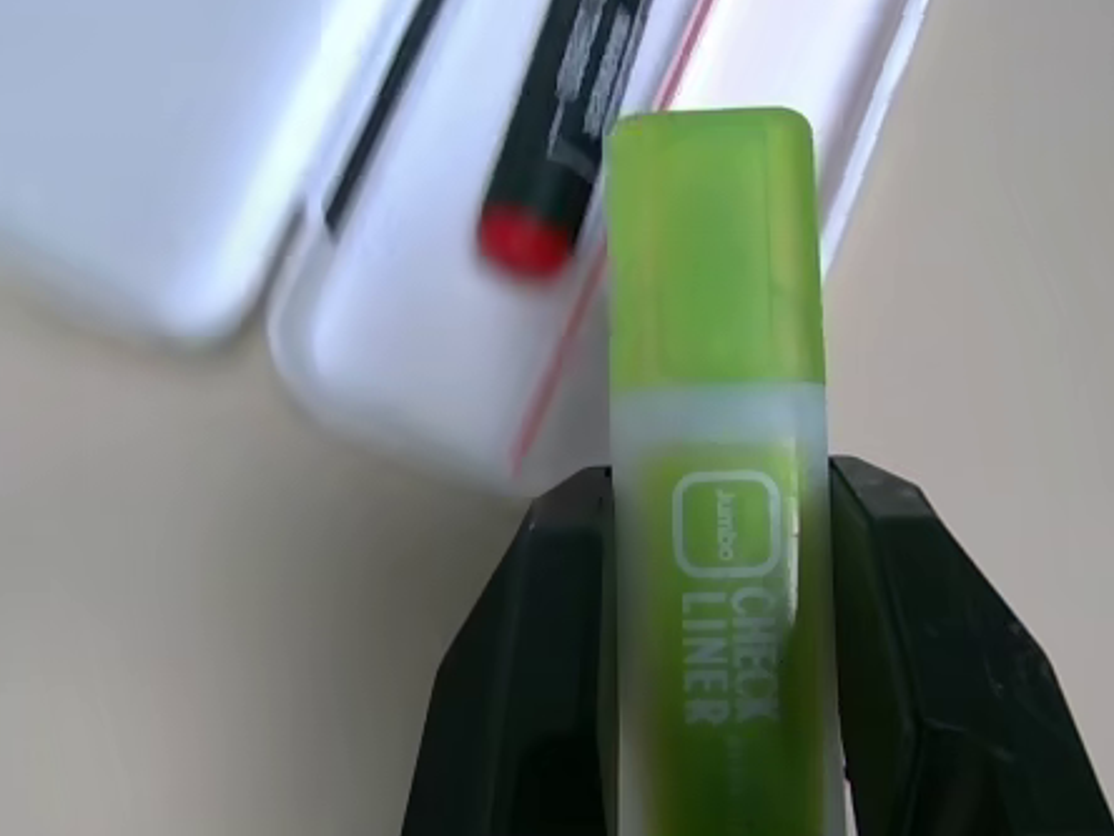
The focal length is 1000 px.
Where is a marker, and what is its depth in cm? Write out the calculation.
Pixel: (573, 94)
Edges: (538, 43), (629, 72)
Size in pixels = sqrt((629 - 538)^2 + (72 - 43)^2) = 96 px
Physical size ≈ 1.7 cm
Distance from the camera = focal length * physical size / size in pixels = 1000 * 1.7 / 96 = 17.7 cm
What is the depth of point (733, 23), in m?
0.191
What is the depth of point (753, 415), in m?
0.109
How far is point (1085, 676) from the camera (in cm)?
17.8
